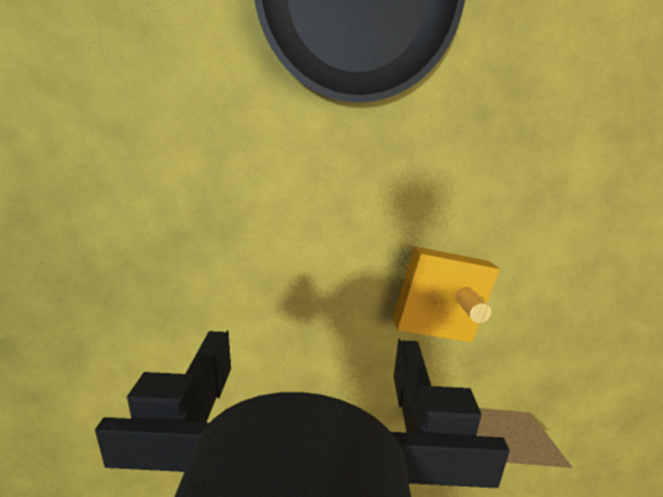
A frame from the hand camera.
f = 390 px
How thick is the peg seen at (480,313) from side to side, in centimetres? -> 1.7 cm
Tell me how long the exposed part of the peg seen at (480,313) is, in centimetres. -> 3.1 cm
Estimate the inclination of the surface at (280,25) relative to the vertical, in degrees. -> 56 deg
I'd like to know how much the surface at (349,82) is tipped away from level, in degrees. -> 31 deg
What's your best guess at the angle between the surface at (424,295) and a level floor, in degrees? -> 0 deg
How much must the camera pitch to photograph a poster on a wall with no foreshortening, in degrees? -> 71 deg
